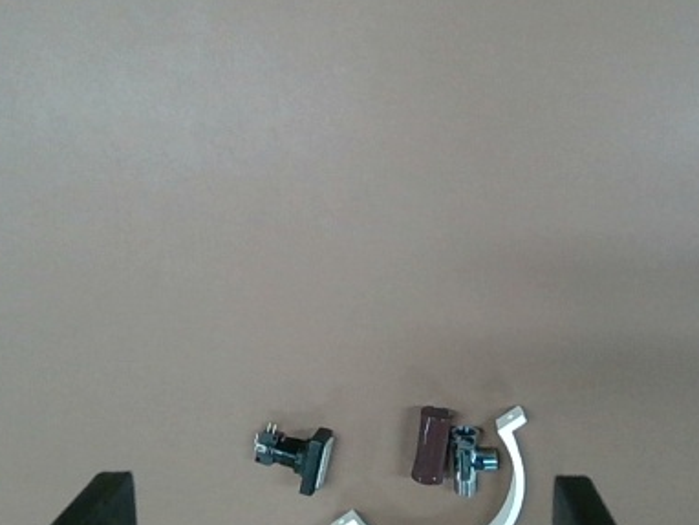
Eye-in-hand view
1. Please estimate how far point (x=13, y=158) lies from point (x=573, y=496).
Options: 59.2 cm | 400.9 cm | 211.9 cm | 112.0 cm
59.2 cm
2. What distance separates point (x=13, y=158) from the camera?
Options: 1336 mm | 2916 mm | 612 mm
612 mm
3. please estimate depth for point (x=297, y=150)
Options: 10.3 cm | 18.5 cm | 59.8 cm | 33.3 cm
59.8 cm
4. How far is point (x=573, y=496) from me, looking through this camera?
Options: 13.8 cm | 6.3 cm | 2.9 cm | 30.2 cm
13.8 cm
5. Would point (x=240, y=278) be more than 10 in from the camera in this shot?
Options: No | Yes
Yes
